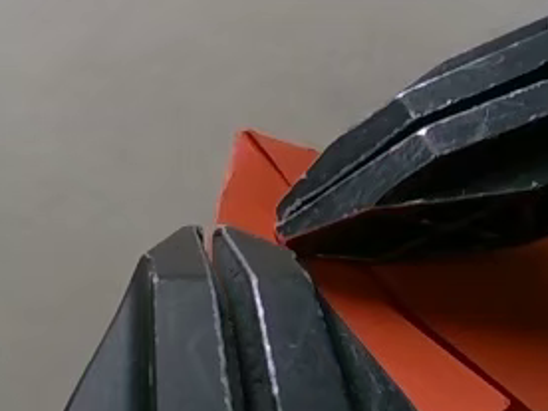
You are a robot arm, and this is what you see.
What's nearer the camera in this picture, pixel column 80, row 48 or pixel column 94, row 207?
pixel column 94, row 207

Looking at this photo, what's the depth of pixel column 477, row 104?
approx. 130 mm

What's the range from the camera to pixel column 344, row 203?
approx. 129 mm

Guess how far pixel column 68, row 255 is from the lens.
approx. 128 mm

